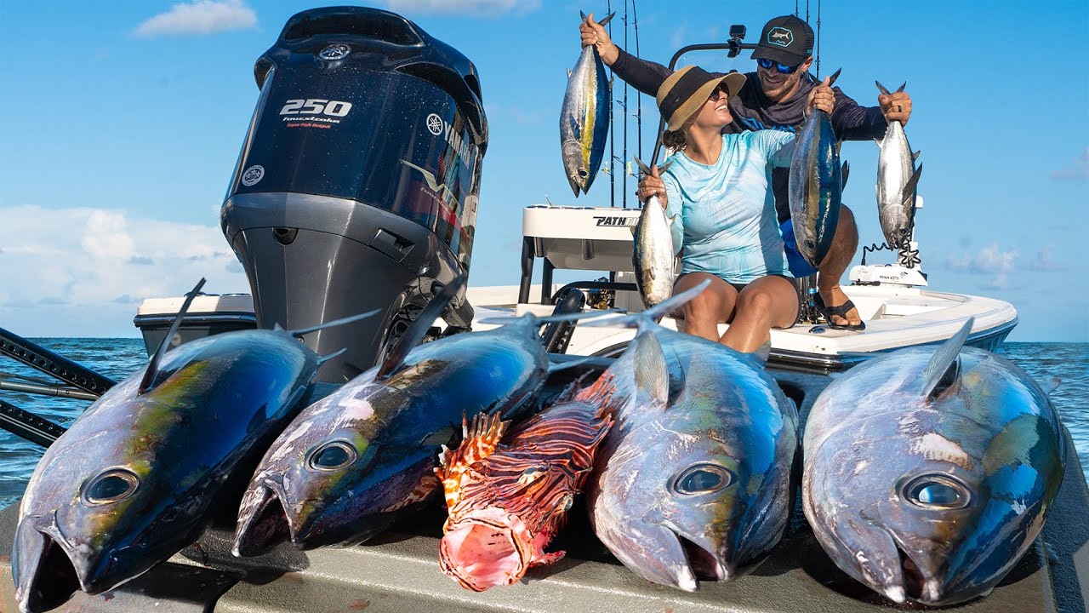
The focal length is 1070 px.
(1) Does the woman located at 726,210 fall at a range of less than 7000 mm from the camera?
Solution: Yes.
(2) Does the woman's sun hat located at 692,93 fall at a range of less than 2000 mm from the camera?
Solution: No.
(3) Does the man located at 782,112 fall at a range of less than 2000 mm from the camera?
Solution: No.
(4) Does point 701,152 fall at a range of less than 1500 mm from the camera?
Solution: No.
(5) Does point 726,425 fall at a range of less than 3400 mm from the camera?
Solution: Yes.
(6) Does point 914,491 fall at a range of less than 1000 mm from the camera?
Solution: No.
